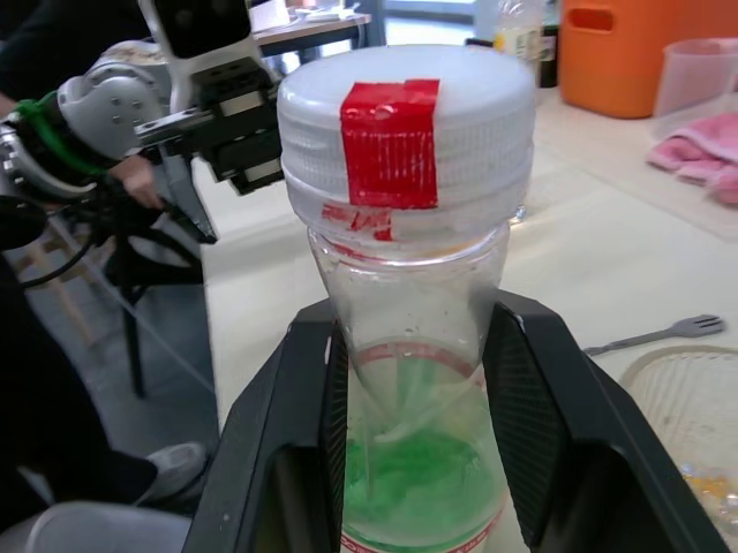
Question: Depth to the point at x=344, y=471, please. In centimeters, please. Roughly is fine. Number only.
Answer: 7

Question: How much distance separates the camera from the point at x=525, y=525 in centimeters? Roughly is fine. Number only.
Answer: 7

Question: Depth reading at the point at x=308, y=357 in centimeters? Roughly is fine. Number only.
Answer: 7

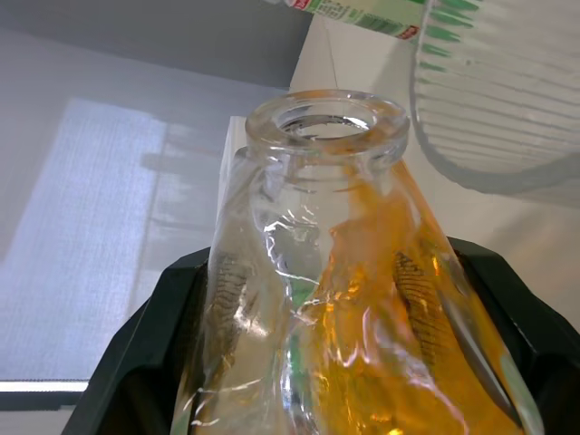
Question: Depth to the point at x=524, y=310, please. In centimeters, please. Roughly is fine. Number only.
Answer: 7

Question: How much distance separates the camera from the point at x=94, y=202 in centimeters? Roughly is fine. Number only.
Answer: 70

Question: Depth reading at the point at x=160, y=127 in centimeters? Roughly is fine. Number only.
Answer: 78

